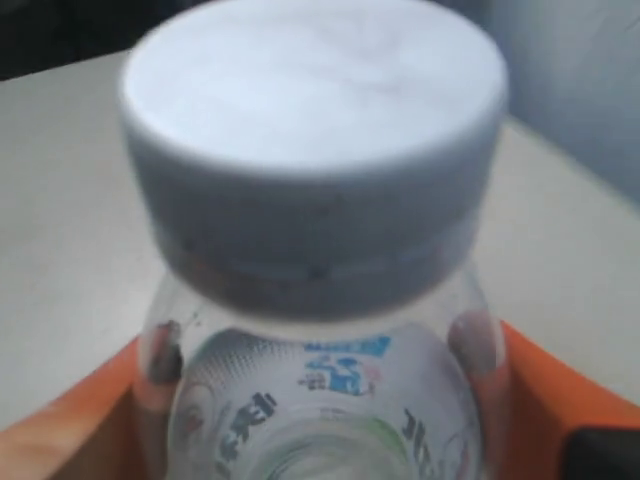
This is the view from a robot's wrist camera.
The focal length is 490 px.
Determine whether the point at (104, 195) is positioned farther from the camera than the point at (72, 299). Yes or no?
yes
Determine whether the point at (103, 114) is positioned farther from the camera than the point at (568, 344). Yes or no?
yes
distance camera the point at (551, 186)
47.3 centimetres
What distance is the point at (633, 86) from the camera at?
48.2 centimetres
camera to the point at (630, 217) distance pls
43.8 centimetres
